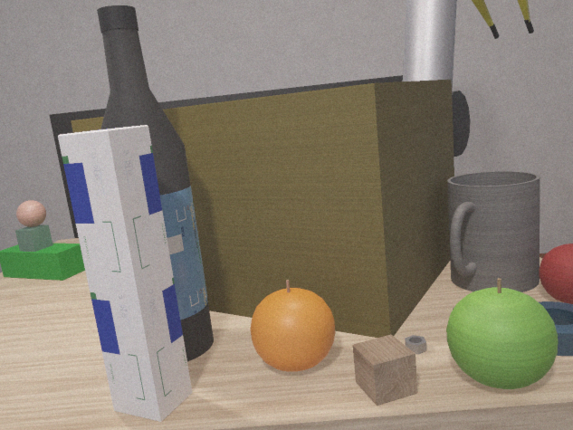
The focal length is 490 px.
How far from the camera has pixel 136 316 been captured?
33.6cm

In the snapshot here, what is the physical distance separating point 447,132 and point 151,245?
0.399 m

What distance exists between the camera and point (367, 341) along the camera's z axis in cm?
36.8

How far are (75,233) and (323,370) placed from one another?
830 millimetres

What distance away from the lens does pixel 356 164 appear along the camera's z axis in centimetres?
41.1

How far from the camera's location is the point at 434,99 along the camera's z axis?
53.7 centimetres

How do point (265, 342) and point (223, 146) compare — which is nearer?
point (265, 342)

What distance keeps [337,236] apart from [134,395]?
0.207 metres

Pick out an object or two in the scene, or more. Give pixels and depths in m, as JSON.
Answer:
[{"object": "mug", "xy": [494, 230], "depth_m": 0.490}, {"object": "cube", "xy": [385, 369], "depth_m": 0.340}, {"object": "block", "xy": [33, 238], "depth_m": 0.717}, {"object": "box", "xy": [128, 268], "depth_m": 0.328}]

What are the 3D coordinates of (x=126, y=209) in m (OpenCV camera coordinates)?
(-0.104, -0.004, 0.321)

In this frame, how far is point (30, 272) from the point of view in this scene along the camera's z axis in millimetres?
730

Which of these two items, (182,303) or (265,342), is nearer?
(265,342)

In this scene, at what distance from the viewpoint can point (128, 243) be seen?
0.323 metres

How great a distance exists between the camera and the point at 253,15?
2.668 m

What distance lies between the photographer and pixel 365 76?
267.2 centimetres

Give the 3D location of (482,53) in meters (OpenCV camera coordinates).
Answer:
(1.021, -0.842, 2.579)

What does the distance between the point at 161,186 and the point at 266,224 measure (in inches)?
4.49

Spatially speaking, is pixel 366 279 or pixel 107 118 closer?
pixel 107 118
